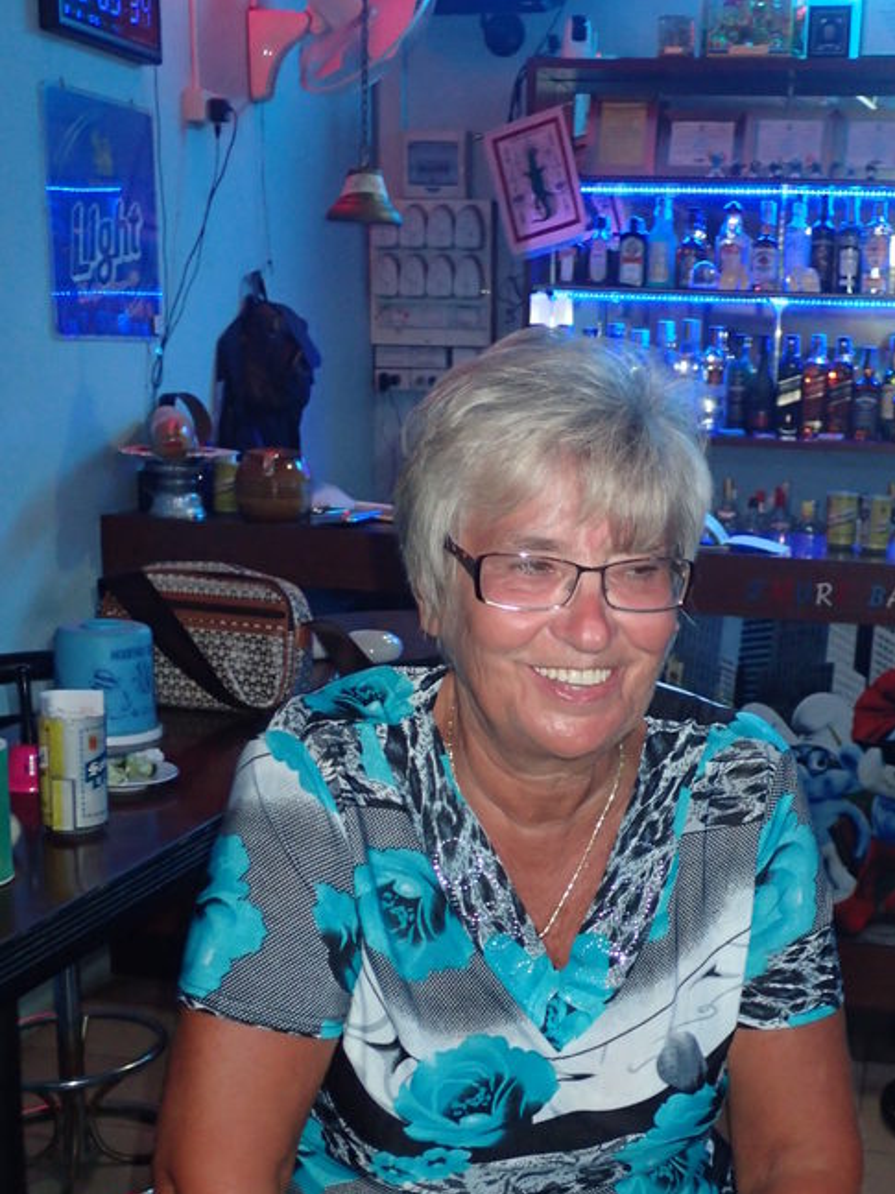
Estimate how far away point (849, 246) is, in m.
4.81
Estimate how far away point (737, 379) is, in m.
5.11
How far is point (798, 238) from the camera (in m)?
4.84
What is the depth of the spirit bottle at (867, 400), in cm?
499.9
